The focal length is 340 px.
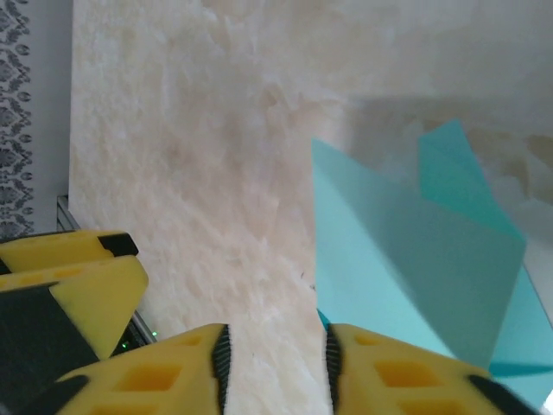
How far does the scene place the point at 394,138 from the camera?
0.486ft

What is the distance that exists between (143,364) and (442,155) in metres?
0.13

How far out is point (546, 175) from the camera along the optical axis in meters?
0.11

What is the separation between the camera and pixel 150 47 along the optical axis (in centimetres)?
28.7

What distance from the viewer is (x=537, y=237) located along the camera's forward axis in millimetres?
116

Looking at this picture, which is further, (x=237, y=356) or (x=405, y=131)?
(x=237, y=356)

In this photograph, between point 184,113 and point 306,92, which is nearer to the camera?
point 306,92

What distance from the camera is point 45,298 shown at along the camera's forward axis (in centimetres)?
11.4

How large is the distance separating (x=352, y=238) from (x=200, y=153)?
0.450 feet

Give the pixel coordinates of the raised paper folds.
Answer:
[406, 260]

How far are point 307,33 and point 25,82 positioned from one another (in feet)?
1.49

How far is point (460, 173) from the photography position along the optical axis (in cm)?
13.1

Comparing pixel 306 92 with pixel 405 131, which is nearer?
pixel 405 131

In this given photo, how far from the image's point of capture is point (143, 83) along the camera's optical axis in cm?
30.3

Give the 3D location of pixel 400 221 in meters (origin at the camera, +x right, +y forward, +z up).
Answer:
(0.055, 0.150, -0.005)

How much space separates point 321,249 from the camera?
0.600 feet

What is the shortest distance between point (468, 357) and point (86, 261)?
18.8 cm

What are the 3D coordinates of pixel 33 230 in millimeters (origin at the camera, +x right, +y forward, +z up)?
(-396, 547, -31)
